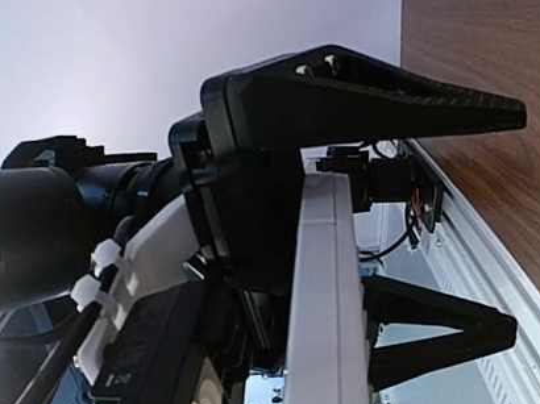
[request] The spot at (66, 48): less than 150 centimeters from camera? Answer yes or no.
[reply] yes
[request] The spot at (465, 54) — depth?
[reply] Around 40.6 centimeters.
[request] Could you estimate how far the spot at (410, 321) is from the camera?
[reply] That's 17.4 centimeters.
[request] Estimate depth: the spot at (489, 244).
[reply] I'd estimate 37.1 centimeters.
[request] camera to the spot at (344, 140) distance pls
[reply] It's about 11.9 centimeters away.
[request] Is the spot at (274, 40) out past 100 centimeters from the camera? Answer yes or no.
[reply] no
